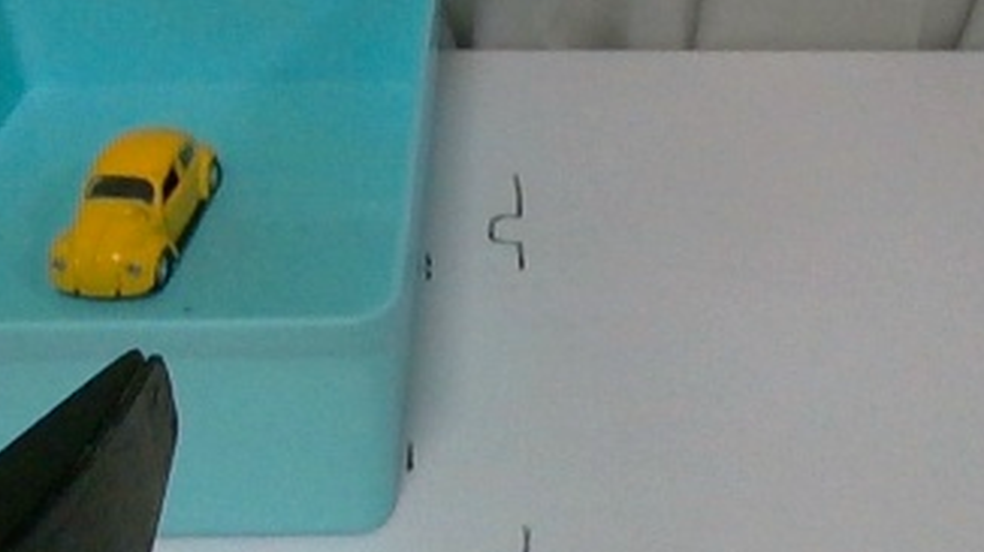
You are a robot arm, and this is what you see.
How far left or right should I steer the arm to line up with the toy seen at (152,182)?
16.2 centimeters left
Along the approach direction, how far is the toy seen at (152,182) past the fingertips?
about 33.2 centimeters
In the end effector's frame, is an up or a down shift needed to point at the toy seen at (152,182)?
down
